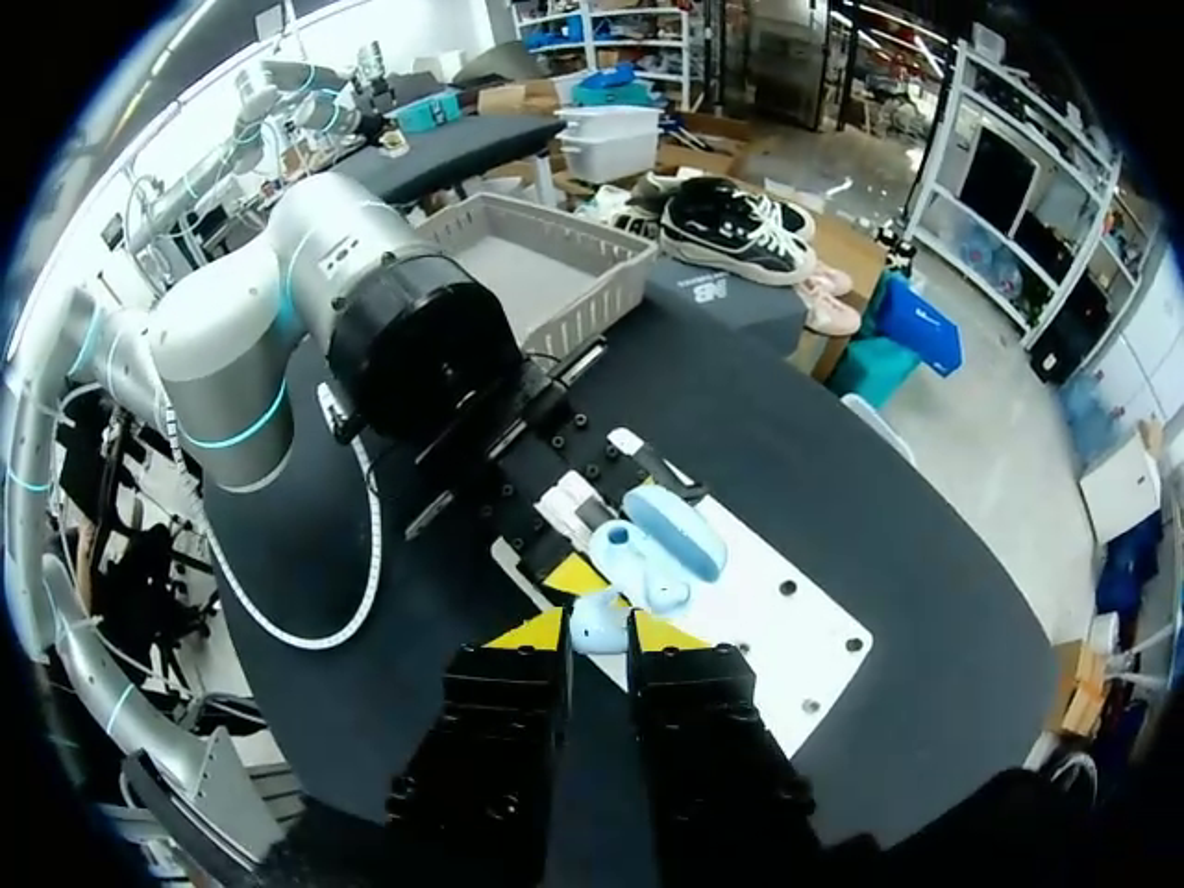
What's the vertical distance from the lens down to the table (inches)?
about 12.1 inches
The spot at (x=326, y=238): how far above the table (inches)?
about 9.3 inches
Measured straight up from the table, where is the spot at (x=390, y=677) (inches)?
about 0.0 inches
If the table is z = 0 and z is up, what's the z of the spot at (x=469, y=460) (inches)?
about 6.4 inches
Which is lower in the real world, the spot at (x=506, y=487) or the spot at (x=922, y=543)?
the spot at (x=922, y=543)
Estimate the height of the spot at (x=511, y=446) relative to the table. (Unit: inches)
about 6.3 inches
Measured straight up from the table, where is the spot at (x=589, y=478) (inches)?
about 6.1 inches
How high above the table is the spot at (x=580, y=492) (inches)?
about 6.1 inches
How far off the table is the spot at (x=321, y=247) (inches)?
about 9.3 inches
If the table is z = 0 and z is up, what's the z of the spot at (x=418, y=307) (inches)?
about 9.4 inches
